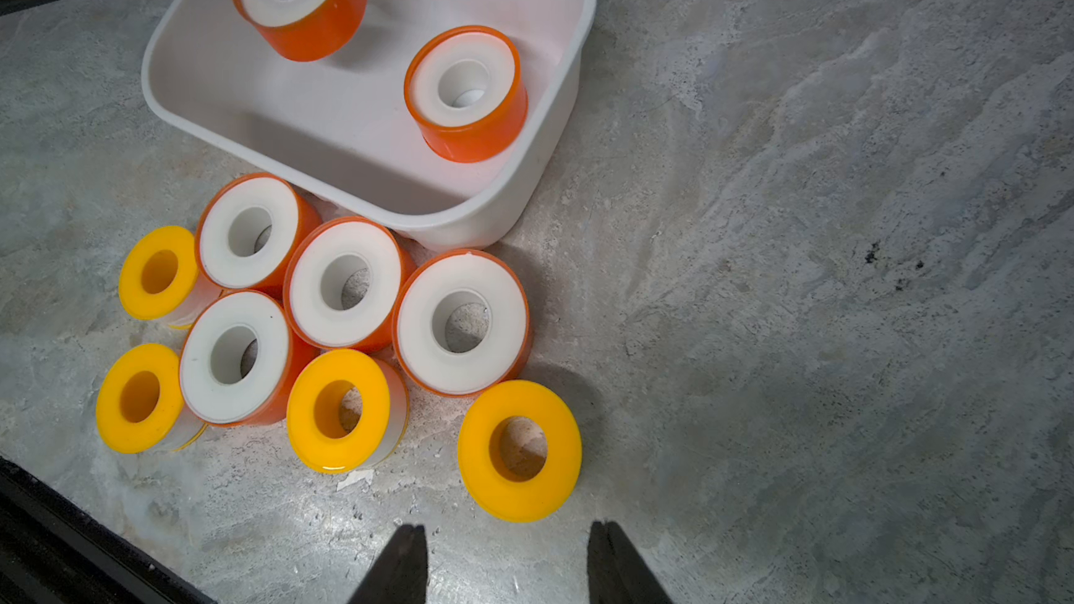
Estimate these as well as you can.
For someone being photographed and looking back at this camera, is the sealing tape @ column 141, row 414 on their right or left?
right

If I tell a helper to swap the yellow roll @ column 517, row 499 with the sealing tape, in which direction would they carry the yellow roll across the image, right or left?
left

